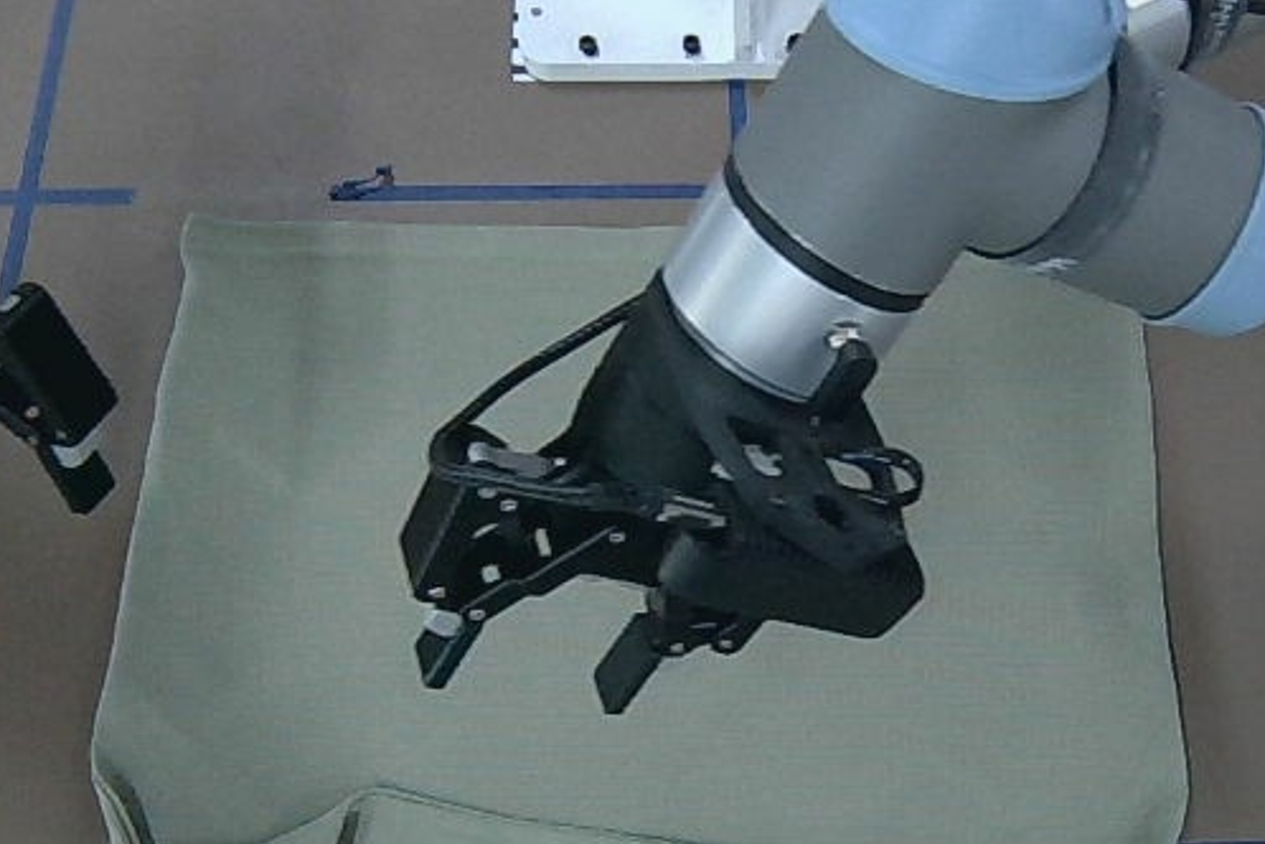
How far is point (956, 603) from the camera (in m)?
0.890
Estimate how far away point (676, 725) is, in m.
0.858
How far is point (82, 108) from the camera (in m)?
1.008
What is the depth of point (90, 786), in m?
0.832
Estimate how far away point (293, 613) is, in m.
0.876
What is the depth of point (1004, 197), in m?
0.511
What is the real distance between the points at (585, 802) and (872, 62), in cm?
44.8
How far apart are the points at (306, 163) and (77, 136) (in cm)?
13.2
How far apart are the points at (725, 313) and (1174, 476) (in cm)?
45.0
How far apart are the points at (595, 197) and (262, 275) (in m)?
0.187
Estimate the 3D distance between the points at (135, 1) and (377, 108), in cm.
16.1
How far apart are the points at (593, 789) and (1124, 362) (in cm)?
36.9
